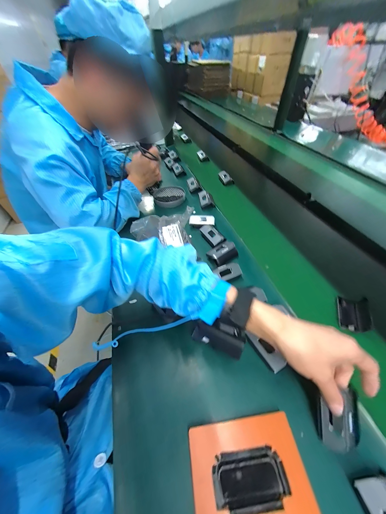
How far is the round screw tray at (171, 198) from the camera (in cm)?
68.0
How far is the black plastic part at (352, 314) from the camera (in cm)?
36.9
